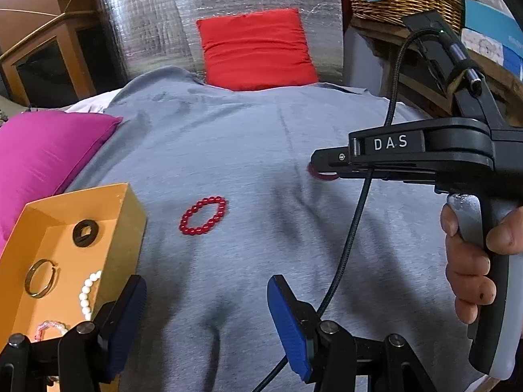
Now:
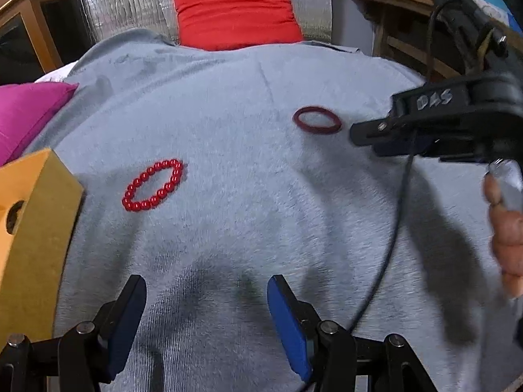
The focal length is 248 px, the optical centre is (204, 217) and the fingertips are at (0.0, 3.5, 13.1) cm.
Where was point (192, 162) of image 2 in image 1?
[232, 200]
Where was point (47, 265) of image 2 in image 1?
[126, 273]
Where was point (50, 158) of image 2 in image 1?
[128, 190]
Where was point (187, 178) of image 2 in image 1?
[230, 212]
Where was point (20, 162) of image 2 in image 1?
[96, 189]
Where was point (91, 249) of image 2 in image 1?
[158, 261]
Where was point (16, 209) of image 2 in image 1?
[82, 226]
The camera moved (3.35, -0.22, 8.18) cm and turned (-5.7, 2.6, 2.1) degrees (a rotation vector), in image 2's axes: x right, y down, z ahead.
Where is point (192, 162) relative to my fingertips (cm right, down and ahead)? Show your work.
In image 1: (232, 200)
Lens distortion: small
Corrected for the turn = (232, 200) rotated by (5.7, -2.6, -2.1) degrees = (220, 174)
Disparity in x = 220 − 192 = 28 px
Pixels from centre = 220 − 204 = 16 px
Depth = (focal length × move right − pixels from centre × move ahead) ÷ disparity = (248 × 3.35 − 16 × 8.18) ÷ 28 = (830.8 − 130.88) ÷ 28 = 699.92 ÷ 28 = 25.0 cm
Right of the camera = (x − centre x) × depth ÷ focal length = (192 − 204) × 25.0 ÷ 248 = -1.2 cm
Down from the camera = (y − centre y) × depth ÷ focal length = (162 − 217) × 25.0 ÷ 248 = -5.5 cm
Offset = (right, down, depth) − fingertips = (-1.2, -5.5, 25.0) − (0.0, 3.5, 13.1) = (-1.2, -9.0, 11.9) cm
Between the fingers? no
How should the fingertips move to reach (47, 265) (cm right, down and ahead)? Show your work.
In image 1: (126, 273)
Lens distortion: too large to triangulate
Estimated depth ≈ 16.5 cm
Right of the camera ≈ -12.5 cm
Down from the camera ≈ 3.8 cm
Offset = (right, down, depth) − fingertips = (-12.5, 3.8, 16.5) − (0.0, 3.5, 13.1) = (-12.5, 0.3, 3.4) cm
Between the fingers? no
